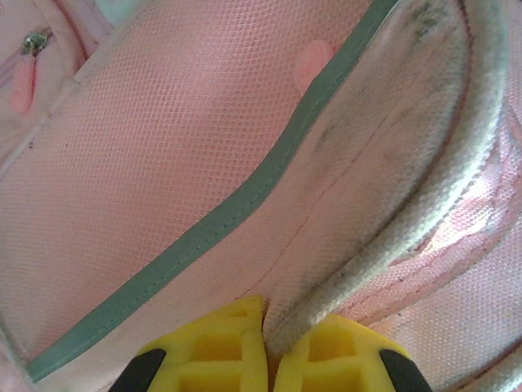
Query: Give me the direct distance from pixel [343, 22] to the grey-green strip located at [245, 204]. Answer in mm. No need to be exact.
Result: 60 mm
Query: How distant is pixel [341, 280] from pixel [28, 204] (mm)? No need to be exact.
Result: 125 mm
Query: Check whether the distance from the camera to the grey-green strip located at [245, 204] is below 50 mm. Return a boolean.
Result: false
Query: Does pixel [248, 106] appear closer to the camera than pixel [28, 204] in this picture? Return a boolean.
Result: true
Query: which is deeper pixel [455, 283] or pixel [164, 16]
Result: pixel [164, 16]
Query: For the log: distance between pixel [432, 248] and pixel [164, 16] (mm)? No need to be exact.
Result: 109 mm
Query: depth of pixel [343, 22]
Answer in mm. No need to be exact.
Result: 92 mm
